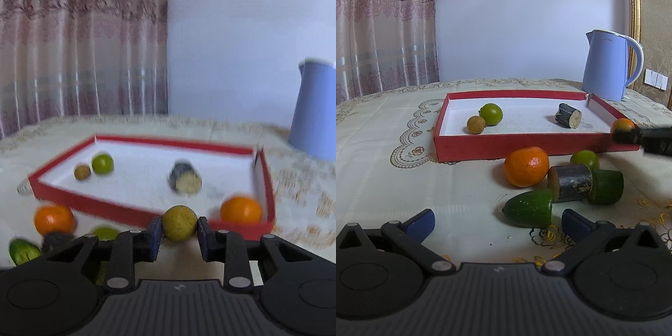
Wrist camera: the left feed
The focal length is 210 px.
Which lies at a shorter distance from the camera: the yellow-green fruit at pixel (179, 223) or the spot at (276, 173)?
The yellow-green fruit at pixel (179, 223), by the look of it.
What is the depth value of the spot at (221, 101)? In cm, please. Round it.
115 cm from the camera.
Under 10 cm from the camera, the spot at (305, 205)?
no
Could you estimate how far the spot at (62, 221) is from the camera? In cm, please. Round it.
That's 19 cm.
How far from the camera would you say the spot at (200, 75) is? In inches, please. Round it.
About 46 in.
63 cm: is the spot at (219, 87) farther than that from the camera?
yes
